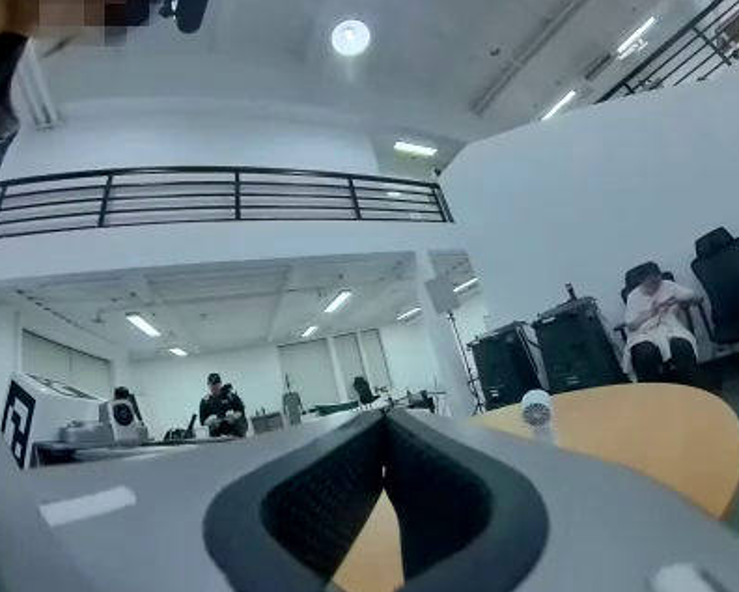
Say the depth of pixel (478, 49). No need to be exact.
358 centimeters.
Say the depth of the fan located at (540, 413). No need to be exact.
42 centimeters.
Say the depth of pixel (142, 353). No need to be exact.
524 centimeters.
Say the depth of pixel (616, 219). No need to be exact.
187 centimeters.
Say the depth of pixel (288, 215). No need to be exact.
295 centimeters.
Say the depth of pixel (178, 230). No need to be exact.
233 centimeters.
